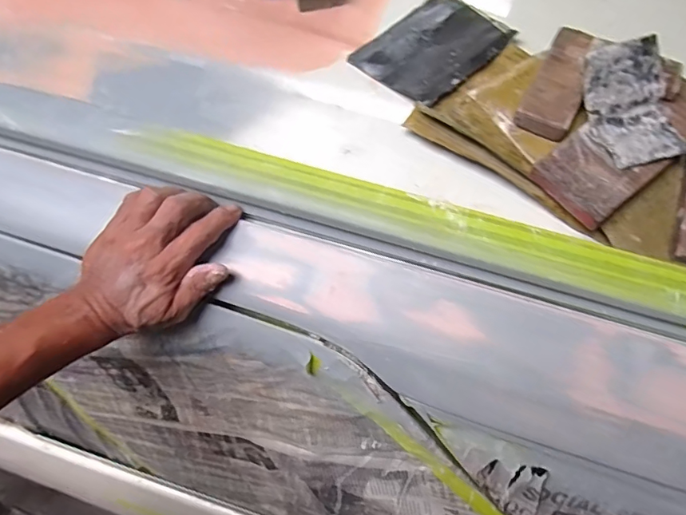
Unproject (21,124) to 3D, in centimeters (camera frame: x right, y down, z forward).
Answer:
(-29.4, -12.1, 48.4)

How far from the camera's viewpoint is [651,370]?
14.86 inches

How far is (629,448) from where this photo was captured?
0.384 m

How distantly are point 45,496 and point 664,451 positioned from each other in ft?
7.073

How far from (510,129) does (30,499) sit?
85.26 inches

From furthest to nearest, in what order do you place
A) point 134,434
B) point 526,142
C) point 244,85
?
1. point 134,434
2. point 244,85
3. point 526,142

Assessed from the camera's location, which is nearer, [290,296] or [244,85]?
[290,296]

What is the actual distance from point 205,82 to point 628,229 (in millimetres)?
426

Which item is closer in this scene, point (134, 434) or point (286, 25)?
point (286, 25)

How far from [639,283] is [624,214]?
0.230ft

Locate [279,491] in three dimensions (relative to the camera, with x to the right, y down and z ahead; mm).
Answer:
(-85, 321, 649)

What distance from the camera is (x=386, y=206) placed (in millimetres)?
419

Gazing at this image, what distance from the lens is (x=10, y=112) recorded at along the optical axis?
487 mm

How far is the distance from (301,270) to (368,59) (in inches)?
9.04

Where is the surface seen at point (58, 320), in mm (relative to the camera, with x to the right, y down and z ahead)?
(-231, 53, 414)

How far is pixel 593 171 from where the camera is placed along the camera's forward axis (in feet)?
1.353

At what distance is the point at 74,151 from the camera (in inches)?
18.89

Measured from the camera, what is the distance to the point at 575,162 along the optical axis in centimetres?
41.7

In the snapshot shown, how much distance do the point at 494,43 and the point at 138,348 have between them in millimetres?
482

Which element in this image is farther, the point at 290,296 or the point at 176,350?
the point at 176,350

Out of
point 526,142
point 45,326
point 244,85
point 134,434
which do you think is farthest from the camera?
point 134,434

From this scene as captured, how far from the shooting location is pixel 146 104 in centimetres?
51.0

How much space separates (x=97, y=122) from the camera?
0.478 meters
